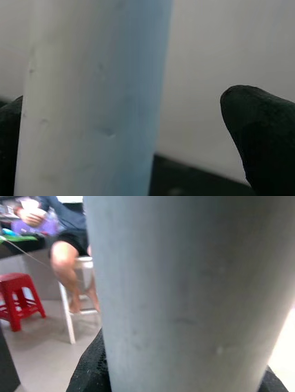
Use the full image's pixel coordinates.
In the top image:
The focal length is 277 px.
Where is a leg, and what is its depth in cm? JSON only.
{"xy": [96, 80], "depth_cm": 5.5}
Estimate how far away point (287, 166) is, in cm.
6.4
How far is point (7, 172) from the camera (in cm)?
6.5
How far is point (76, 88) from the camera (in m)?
0.06
